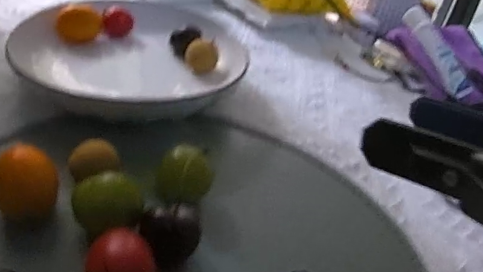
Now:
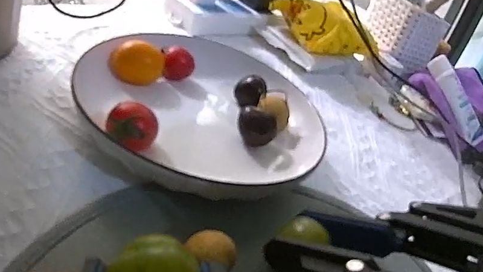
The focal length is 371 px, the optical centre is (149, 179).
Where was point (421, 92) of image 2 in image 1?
[396, 45]
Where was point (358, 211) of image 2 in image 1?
[289, 145]
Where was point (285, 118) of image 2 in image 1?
[211, 60]
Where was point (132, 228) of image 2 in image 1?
[39, 148]
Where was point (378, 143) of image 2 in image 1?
[336, 89]
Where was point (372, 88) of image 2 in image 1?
[342, 44]
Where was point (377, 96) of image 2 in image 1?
[345, 50]
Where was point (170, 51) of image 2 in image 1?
[109, 12]
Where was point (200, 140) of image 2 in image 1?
[123, 81]
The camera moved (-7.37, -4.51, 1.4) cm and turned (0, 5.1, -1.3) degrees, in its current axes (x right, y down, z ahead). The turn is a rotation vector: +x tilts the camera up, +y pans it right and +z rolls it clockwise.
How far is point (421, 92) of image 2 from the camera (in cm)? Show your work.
Same point in image 1: (396, 45)
Lens distortion: too large to triangulate
Estimated depth ≈ 37.7 cm
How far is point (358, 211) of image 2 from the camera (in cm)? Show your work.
Same point in image 1: (289, 145)
Lens distortion: too large to triangulate
Estimated depth ≈ 23.4 cm
